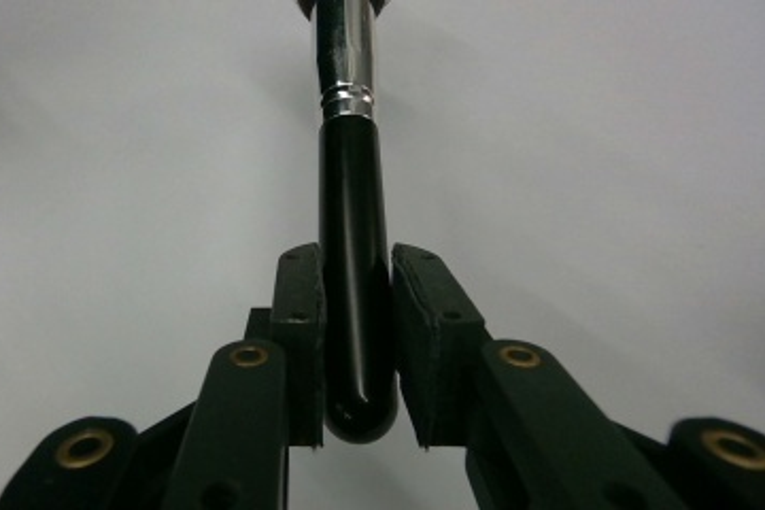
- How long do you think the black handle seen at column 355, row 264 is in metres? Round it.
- 0.07 metres.
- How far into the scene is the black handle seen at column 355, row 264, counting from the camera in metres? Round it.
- Approximately 0.09 metres.
